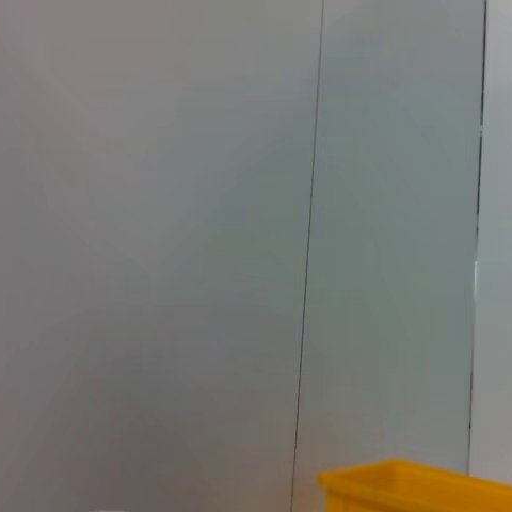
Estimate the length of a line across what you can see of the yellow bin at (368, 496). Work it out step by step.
Real size ≈ 18.9 cm
Edges: (322, 485), (510, 485)
Size in the image = 510 − 322 = 188 px
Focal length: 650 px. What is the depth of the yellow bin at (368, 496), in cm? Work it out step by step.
Distance from the camera = focal length × real size / size in the image = 650 × 18.9 / 188 = 65.3 cm
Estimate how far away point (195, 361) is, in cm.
60.4
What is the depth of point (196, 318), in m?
0.606
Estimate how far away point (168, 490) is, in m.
0.579
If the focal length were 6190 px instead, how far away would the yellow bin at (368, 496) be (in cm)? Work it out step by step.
Distance from the camera = focal length × real size / size in the image = 6190 × 18.9 / 188 = 622.3 cm
